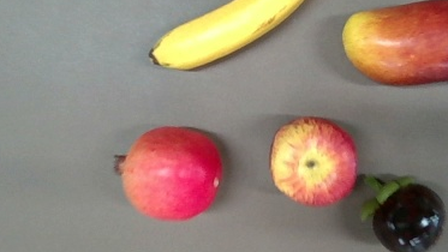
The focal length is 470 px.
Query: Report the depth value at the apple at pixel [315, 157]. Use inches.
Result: 13.8
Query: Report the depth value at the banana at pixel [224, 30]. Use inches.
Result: 14.3
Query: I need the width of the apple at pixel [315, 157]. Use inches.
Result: 2.6
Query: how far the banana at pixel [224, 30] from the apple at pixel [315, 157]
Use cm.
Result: 12.2
